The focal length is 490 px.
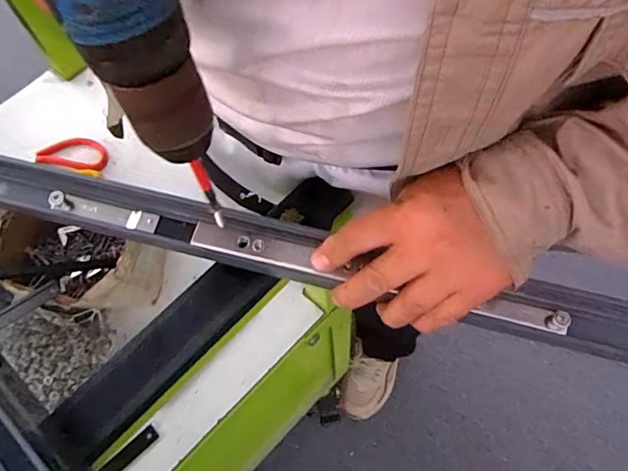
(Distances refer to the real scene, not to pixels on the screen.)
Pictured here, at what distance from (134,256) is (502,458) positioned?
97.5 cm

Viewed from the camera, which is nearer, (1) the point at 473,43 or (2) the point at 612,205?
(1) the point at 473,43

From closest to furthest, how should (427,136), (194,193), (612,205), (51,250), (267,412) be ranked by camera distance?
(427,136) → (612,205) → (51,250) → (194,193) → (267,412)

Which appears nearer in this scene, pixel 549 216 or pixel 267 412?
pixel 549 216

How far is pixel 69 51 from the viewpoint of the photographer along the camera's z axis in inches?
30.34

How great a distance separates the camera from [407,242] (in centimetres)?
28.9

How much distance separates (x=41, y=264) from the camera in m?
0.631

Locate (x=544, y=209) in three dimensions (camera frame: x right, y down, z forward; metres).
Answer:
(0.134, -0.015, 0.284)

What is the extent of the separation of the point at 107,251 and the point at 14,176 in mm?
289

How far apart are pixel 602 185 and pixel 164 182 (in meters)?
0.593

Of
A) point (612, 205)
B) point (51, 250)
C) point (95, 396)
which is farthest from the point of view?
point (51, 250)

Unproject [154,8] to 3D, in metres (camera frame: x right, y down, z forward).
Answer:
(-0.061, -0.087, 0.196)

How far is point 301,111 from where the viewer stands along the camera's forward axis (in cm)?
27.9

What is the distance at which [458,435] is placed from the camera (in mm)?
1139

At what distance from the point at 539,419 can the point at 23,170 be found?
1.207 m

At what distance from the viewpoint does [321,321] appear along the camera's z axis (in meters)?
0.605

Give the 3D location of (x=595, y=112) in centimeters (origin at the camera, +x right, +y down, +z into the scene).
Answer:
(15.6, -6.7, 27.2)

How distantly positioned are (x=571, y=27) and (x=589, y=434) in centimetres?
124.8

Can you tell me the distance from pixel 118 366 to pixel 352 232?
19.6cm

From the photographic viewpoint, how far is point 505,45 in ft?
0.605

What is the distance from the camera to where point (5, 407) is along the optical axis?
1.023 ft

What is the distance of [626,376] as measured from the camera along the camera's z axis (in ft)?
3.951

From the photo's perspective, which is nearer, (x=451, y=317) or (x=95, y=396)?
(x=451, y=317)
